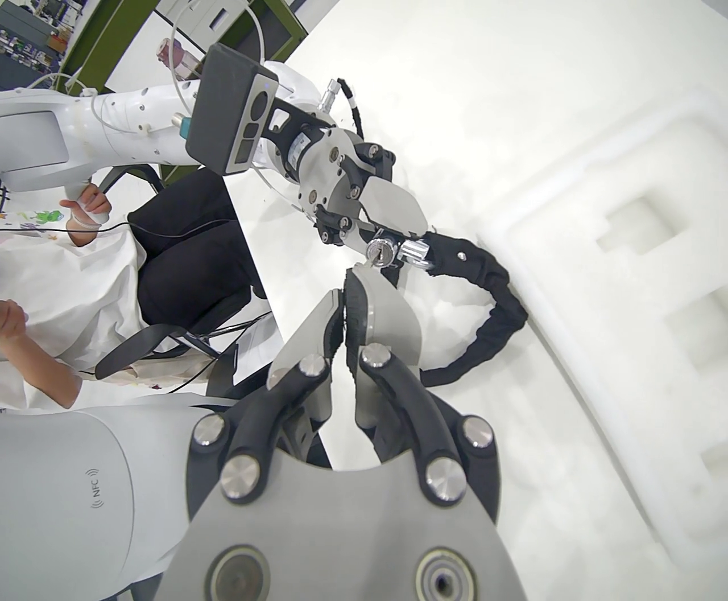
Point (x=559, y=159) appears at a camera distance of 247 millimetres.
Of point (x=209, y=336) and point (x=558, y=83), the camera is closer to point (x=558, y=83).
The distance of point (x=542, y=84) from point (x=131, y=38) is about 831 millimetres.
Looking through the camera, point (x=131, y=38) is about 549 millimetres away.
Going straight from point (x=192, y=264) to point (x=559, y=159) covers 684 millimetres.
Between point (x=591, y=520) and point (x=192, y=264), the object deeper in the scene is point (x=192, y=264).
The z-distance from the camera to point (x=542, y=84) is 258 millimetres.
